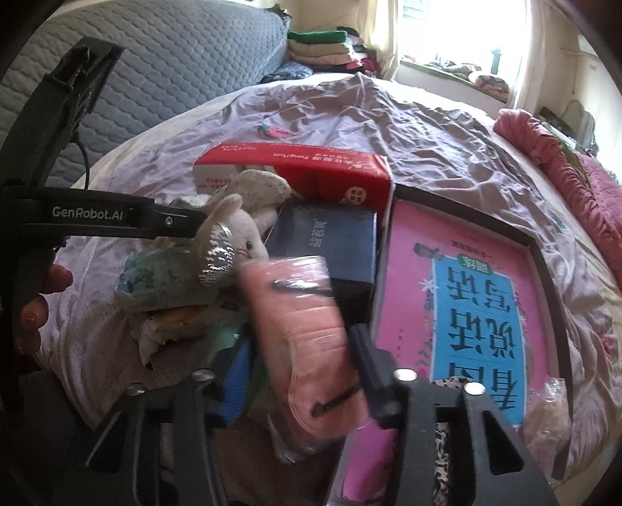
Input: What's the spatial distance between the pink-blue book at (467,304) and the plush bunny at (236,234)? Reply in plain English.
Output: Taking depth into account, the pink-blue book at (467,304) and the plush bunny at (236,234) are 0.202m apart.
Input: Which one is deeper in the image, the pink-blue book at (467,304) or point (378,463)? Reply in plain English.
Output: Looking at point (378,463) and the pink-blue book at (467,304), the one further back is the pink-blue book at (467,304).
Input: Say the depth of the dark blue box at (327,242). Reply in plain English.
Output: Relative to the camera, the dark blue box at (327,242) sits at a depth of 0.155m.
Input: depth from camera for the plush bunny at (236,234)
Reply in plain English.
Output: From where the picture was taken, the plush bunny at (236,234) is about 0.119m away.
Input: I'm trying to figure out how much farther back point (495,161) is than point (297,260). Any idea? Reply in plain English.
Output: The depth of point (495,161) exceeds that of point (297,260) by 0.295m.
Input: Please identify which of point (366,432) and point (467,285) is nearest the camera. Reply in plain English.
Output: Of point (366,432) and point (467,285), the one in front from the camera's view is point (366,432).
